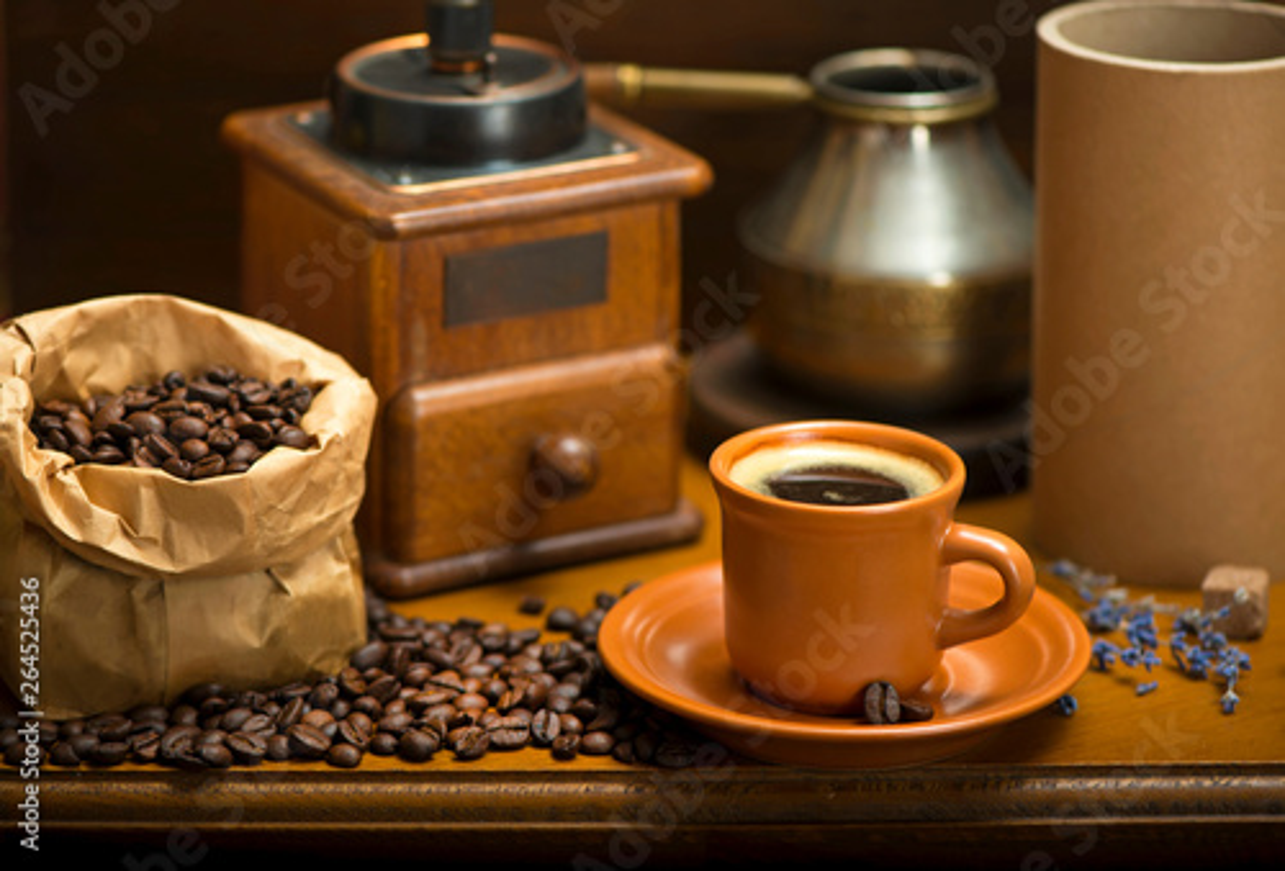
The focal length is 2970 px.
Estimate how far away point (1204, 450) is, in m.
0.849
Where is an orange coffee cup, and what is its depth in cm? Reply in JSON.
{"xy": [849, 566], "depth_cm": 74.9}
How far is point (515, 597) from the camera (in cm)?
86.7
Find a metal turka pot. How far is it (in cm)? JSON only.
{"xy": [898, 242], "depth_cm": 90.8}
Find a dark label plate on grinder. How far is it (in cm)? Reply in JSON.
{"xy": [525, 278], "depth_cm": 85.2}
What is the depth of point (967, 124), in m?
0.917
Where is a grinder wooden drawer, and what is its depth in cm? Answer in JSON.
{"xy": [530, 453], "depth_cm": 86.8}
